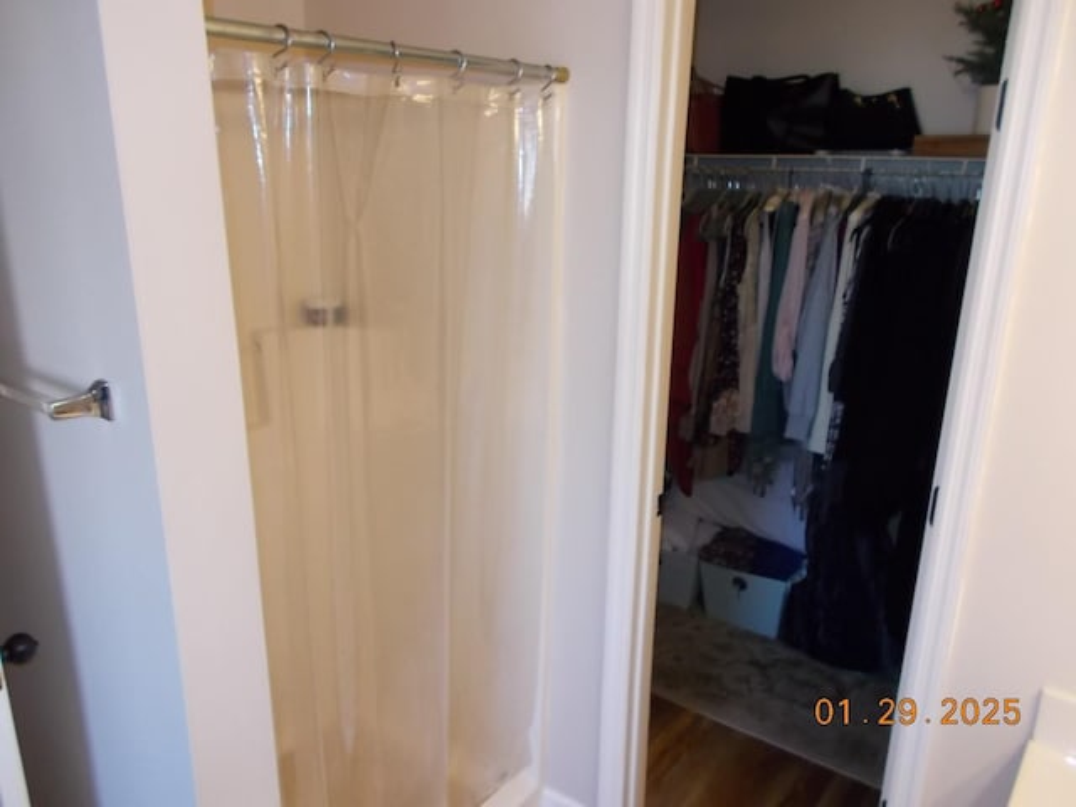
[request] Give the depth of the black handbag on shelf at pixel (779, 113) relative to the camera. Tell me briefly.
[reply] It's about 3.56 m away.
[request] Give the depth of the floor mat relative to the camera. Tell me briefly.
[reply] It's about 3.54 m away.
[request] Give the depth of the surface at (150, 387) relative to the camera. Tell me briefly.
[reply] It's about 1.78 m away.
